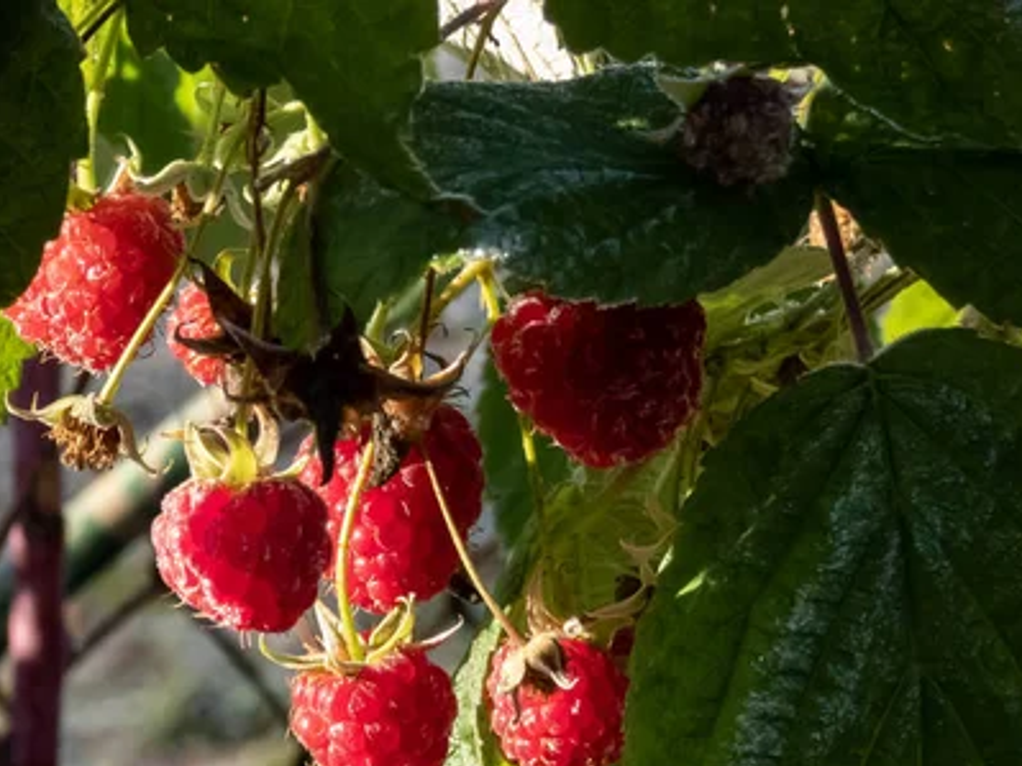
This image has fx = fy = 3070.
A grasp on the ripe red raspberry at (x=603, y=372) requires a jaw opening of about 1.8 centimetres.
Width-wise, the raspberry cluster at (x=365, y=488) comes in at 6.7 centimetres.
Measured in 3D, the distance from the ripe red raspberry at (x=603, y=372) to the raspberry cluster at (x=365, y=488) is 3.6 centimetres.
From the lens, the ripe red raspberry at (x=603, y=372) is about 26.4 centimetres away.
